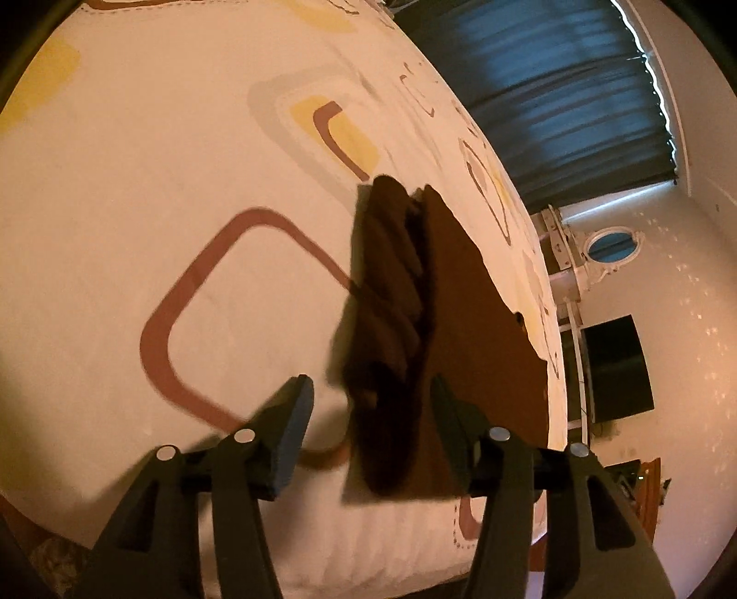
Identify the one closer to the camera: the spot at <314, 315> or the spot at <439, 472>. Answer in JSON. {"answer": "spot at <314, 315>"}
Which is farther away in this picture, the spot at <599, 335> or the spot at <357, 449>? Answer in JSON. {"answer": "spot at <599, 335>"}
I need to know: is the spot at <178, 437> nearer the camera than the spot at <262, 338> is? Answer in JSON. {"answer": true}
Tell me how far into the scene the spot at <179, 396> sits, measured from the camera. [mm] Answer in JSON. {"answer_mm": 77}
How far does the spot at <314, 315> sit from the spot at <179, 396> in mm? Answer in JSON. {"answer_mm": 72}
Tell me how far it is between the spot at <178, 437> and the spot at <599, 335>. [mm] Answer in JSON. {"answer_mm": 2565}
